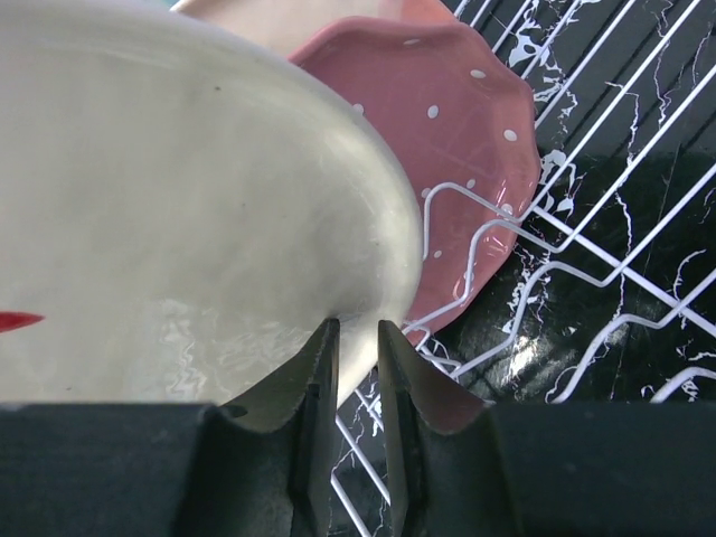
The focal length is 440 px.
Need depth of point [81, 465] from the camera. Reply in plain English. About 0.031 m.
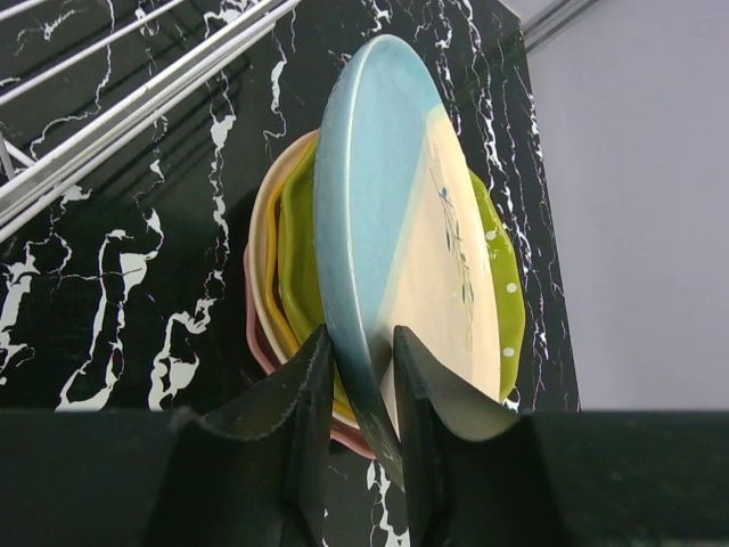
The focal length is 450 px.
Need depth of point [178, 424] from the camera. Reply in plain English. About 0.036 m.
